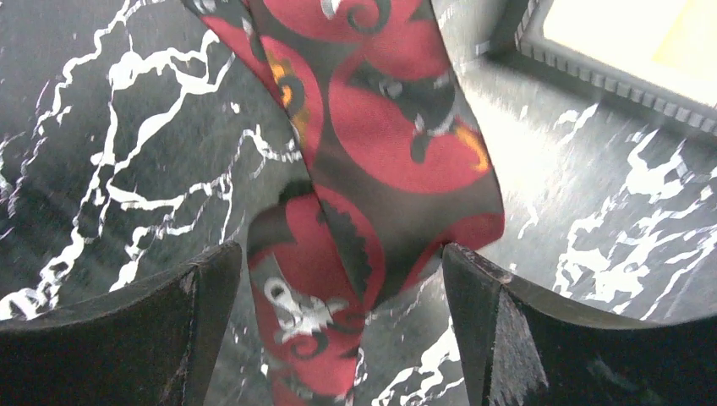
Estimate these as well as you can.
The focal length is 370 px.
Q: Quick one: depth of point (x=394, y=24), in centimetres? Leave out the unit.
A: 14.8
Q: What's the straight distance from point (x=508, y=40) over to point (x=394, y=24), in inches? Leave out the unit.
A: 2.1
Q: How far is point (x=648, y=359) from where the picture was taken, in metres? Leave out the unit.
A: 0.049
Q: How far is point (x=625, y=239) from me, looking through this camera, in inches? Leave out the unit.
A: 7.0
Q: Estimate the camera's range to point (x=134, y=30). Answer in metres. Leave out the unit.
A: 0.173
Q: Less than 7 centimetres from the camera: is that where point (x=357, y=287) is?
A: no
